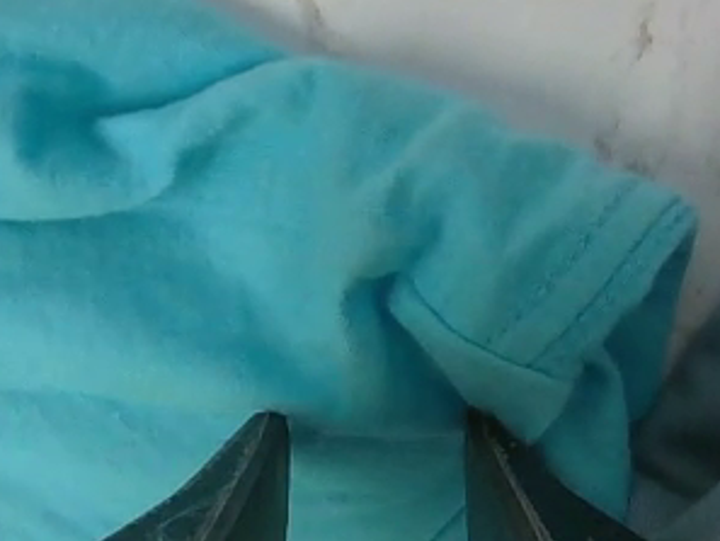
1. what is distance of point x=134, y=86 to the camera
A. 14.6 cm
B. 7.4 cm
A.
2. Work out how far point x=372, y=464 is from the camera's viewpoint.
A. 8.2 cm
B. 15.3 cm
B.
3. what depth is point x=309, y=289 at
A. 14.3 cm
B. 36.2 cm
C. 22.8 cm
A.
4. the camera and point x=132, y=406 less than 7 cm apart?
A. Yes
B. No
B.
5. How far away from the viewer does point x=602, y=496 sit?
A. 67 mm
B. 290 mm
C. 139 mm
C.
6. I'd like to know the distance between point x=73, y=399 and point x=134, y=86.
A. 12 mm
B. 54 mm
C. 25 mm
B.
